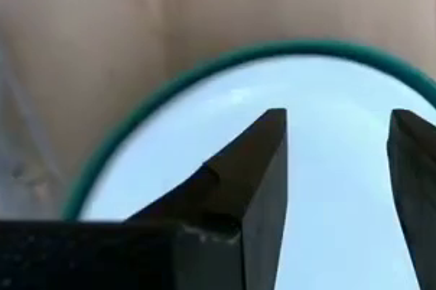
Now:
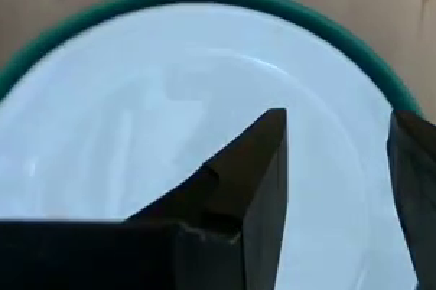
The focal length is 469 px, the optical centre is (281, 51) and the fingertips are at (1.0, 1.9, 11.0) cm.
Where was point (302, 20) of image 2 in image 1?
[352, 55]
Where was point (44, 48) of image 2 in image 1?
[125, 129]
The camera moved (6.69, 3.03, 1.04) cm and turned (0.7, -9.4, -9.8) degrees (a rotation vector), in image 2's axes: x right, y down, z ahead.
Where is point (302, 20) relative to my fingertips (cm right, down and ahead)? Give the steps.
In image 1: (352, 55)
Lens distortion: small
Without the rotation = (352, 55) rotated by (-0.7, 9.4, 9.8) degrees = (431, 80)
Shift in x = 431 - 302 = 129 px
Pixels from centre = 431 - 281 = 150 px
Depth = (focal length × move right - pixels from centre × move ahead) / shift = (469 × 6.69 - 150 × 1.04) / 129 = (3137.61 - 156) / 129 = 2981.61 / 129 = 23.1 cm
Right of the camera = (x - centre x) × depth / focal length = (302 - 281) × 23.1 / 469 = 1.0 cm
Down from the camera = (y - centre y) × depth / focal length = (20 - 51) × 23.1 / 469 = -1.5 cm
From the fingertips = (right, down, depth) - fingertips = (1.0, -1.5, 23.1) - (1.0, 1.9, 11.0) = (0.0, -3.4, 12.1) cm
Between the fingers? no
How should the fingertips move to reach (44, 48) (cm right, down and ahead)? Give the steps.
In image 1: (125, 129)
Lens distortion: small
Without the rotation = (125, 129) rotated by (-0.7, 9.4, 9.8) degrees = (195, 111)
Shift in x = 195 - 44 = 151 px
Pixels from centre = 195 - 281 = -86 px
Depth = (focal length × move right - pixels from centre × move ahead) / shift = (469 × 6.69 - (-86) × 1.04) / 151 = (3137.61 - (-89.44)) / 151 = 3227.05 / 151 = 21.4 cm
Right of the camera = (x - centre x) × depth / focal length = (44 - 281) × 21.4 / 469 = -10.8 cm
Down from the camera = (y - centre y) × depth / focal length = (48 - 51) × 21.4 / 469 = -0.1 cm
From the fingertips = (right, down, depth) - fingertips = (-10.8, -0.1, 21.4) - (1.0, 1.9, 11.0) = (-11.8, -2.0, 10.4) cm
Between the fingers? no
